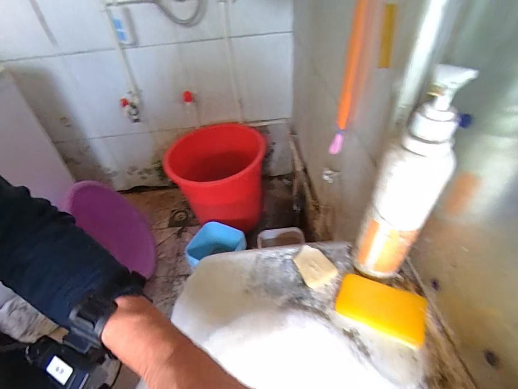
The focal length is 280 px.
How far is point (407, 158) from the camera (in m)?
0.28
